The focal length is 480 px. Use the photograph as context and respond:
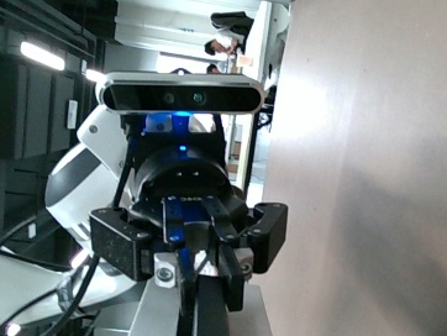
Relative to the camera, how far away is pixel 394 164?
1.391 ft

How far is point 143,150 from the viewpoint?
1.013 feet

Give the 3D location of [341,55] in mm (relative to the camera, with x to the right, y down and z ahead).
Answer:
(167, -157, 682)

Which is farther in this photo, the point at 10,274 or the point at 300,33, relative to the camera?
the point at 300,33

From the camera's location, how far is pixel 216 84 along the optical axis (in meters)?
0.294

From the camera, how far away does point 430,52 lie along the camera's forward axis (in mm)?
388

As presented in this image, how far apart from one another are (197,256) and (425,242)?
7.67 inches

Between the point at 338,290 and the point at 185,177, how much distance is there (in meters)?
0.315

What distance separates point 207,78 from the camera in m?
0.299

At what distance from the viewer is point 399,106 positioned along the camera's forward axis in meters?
0.436

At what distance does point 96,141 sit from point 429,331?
11.33 inches

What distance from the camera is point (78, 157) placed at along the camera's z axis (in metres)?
0.452

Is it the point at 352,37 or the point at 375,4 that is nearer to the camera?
the point at 375,4

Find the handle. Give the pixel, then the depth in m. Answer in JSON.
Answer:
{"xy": [209, 325], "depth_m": 0.168}

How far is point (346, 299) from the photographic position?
19.61 inches

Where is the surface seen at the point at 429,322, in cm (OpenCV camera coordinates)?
(14.3, 10.7, 31.6)

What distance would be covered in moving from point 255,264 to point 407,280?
0.573 ft

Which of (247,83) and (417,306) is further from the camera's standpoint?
(417,306)
